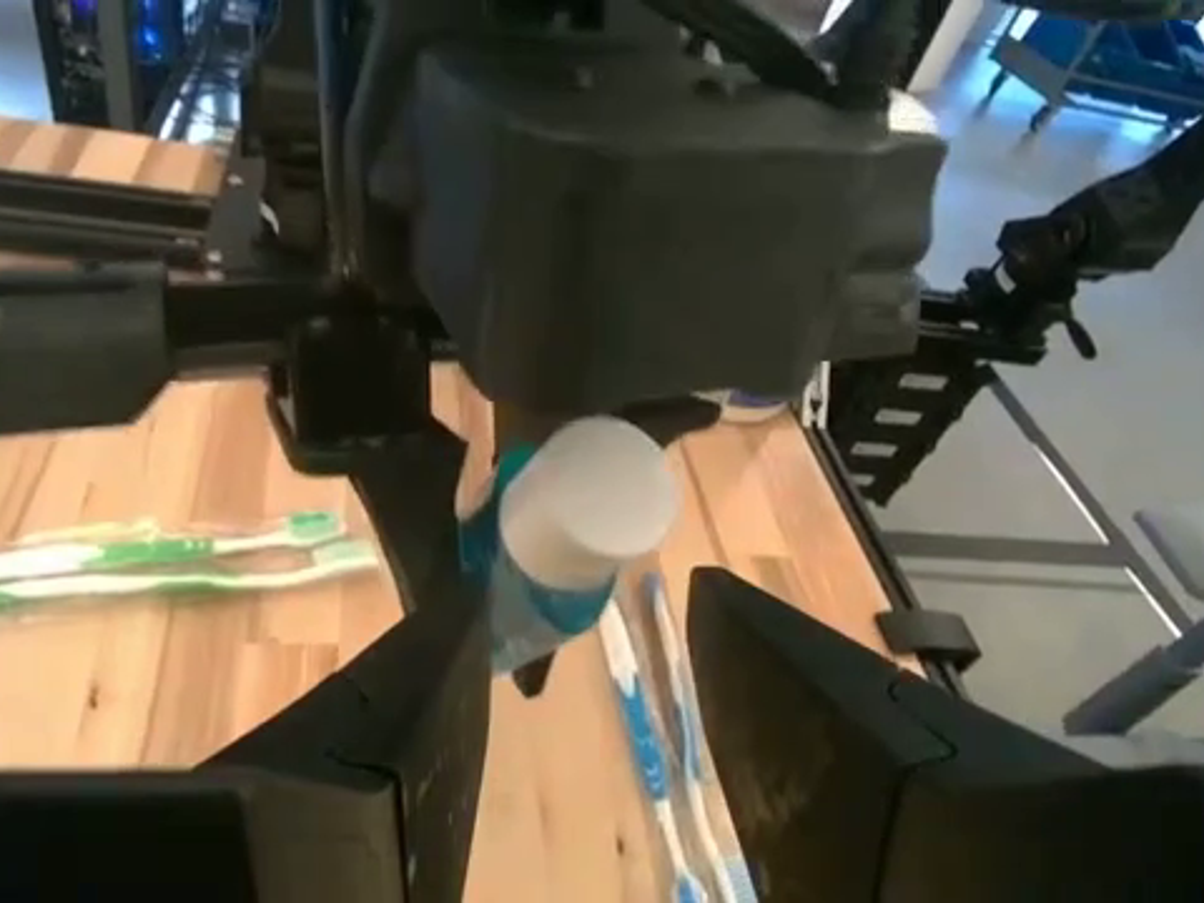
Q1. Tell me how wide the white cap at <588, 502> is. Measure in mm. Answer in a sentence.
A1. Edge to edge, the white cap at <588, 502> spans 27 mm.

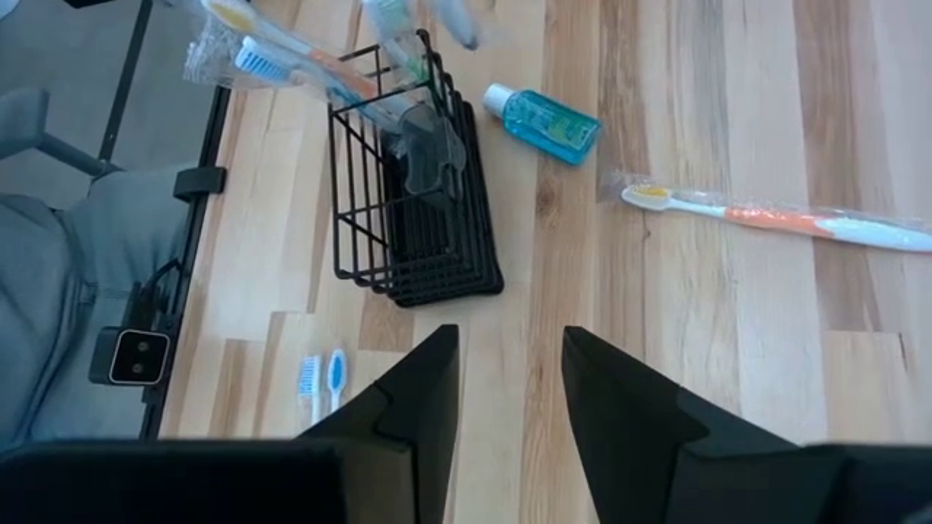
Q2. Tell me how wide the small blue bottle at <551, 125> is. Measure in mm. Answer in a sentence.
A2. Edge to edge, the small blue bottle at <551, 125> spans 34 mm.

